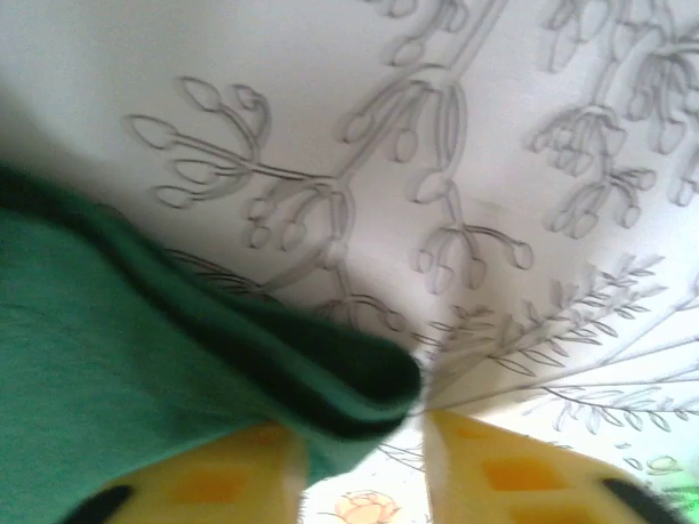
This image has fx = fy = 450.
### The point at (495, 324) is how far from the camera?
It's 7.8 cm away.

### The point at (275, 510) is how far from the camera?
It's 6.2 cm away.

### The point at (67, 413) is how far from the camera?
It's 8.0 cm away.

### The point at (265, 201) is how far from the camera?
It's 6.4 cm away.

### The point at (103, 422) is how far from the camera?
It's 8.1 cm away.

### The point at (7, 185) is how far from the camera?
It's 6.3 cm away.

